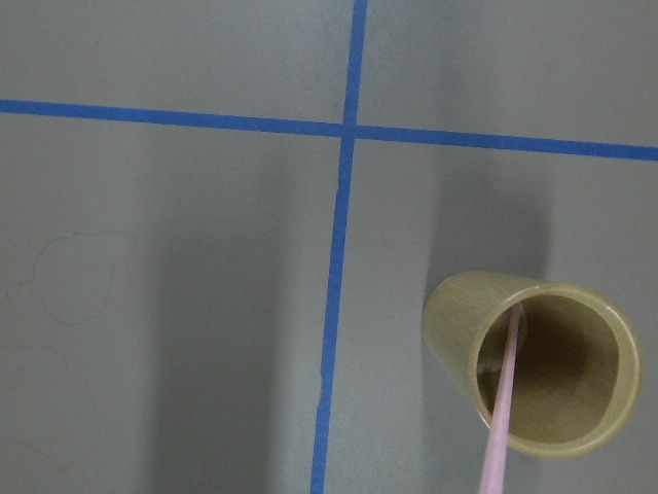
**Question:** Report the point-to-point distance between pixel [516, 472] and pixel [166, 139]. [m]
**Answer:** 0.357 m

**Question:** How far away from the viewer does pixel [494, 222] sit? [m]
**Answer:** 0.346 m

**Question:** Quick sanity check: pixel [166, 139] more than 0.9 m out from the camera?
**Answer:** no

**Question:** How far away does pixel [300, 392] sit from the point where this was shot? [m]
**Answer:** 0.351 m

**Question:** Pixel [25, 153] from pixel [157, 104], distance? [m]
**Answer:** 0.109 m

